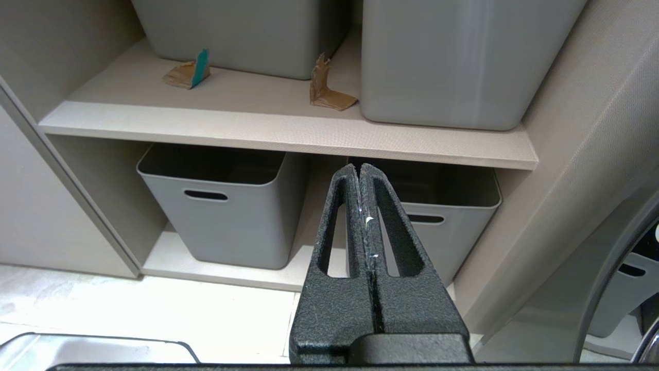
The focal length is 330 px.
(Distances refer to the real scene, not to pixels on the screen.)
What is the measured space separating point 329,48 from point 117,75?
1.245ft

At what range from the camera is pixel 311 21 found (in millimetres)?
502

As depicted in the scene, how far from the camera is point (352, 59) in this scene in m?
0.639

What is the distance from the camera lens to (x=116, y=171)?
2.152ft

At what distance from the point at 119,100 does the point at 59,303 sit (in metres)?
0.541

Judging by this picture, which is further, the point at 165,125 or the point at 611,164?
the point at 165,125

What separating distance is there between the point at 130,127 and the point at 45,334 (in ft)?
1.037

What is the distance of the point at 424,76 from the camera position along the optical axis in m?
0.420

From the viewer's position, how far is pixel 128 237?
0.708 metres

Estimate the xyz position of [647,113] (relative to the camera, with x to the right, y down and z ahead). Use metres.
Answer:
(0.311, -0.071, 0.318)

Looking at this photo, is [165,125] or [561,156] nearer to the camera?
[561,156]

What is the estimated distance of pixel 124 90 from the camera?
0.553m

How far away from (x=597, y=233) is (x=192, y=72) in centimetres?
66.1

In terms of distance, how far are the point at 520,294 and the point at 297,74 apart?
1.797 feet

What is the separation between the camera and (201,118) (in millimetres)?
503

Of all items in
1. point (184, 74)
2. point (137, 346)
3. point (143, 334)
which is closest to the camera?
point (137, 346)

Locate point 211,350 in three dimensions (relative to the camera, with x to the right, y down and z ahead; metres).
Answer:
(-0.246, 0.345, 0.695)

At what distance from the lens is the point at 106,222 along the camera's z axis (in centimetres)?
64.3

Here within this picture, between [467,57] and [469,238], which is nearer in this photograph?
[467,57]

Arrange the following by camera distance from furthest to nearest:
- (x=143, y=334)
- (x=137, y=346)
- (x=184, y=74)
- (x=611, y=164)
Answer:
1. (x=143, y=334)
2. (x=184, y=74)
3. (x=137, y=346)
4. (x=611, y=164)

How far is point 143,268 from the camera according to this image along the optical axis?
2.537ft

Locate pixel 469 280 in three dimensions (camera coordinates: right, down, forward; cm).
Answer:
(28.0, 18.6, 65.7)

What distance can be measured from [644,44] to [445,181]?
500 millimetres
